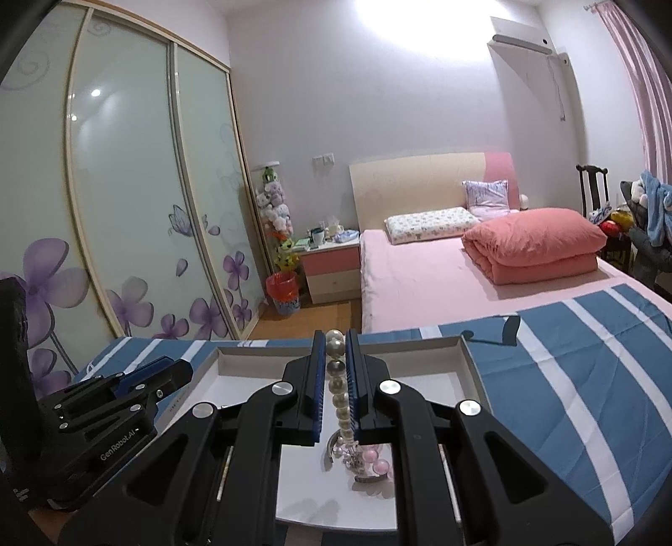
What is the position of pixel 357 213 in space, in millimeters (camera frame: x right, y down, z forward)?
(177, -481, 2075)

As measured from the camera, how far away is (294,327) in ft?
6.02

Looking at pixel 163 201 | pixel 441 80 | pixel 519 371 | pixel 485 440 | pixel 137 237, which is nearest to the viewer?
pixel 485 440

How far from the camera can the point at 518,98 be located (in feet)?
5.10

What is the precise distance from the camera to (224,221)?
1705 millimetres

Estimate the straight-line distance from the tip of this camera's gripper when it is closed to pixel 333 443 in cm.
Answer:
13.9

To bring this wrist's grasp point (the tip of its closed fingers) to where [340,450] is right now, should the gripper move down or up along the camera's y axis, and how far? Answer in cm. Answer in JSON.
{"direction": "down", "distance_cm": 12.1}

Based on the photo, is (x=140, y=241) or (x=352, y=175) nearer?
(x=140, y=241)

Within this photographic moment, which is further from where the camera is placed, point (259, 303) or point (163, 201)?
point (259, 303)

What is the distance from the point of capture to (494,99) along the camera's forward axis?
161.4cm

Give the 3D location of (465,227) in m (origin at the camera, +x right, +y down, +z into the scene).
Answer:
(0.882, -0.310, 1.585)

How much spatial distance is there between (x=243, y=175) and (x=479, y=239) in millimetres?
1893

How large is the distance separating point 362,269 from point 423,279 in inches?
17.18

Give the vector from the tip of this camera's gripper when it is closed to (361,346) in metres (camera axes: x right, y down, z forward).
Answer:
(0.029, 0.050, 0.166)

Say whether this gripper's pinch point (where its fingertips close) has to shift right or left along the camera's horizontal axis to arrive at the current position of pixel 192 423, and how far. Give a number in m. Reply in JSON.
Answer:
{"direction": "left", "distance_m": 0.043}

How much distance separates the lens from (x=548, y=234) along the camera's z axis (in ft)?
2.76

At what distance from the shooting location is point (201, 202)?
1.44 meters

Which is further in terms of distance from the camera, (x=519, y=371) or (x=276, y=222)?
(x=276, y=222)

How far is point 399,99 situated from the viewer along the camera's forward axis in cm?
175.9

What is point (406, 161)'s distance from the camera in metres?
1.90

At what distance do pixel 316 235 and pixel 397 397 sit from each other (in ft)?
6.54

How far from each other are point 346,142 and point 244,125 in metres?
0.94

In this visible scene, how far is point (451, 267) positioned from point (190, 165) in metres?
1.62

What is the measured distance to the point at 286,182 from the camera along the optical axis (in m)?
2.11

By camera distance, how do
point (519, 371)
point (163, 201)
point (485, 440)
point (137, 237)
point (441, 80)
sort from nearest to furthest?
point (485, 440), point (519, 371), point (137, 237), point (163, 201), point (441, 80)

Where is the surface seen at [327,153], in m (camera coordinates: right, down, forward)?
(-0.066, -0.991, 1.994)

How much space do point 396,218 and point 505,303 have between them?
121.2cm
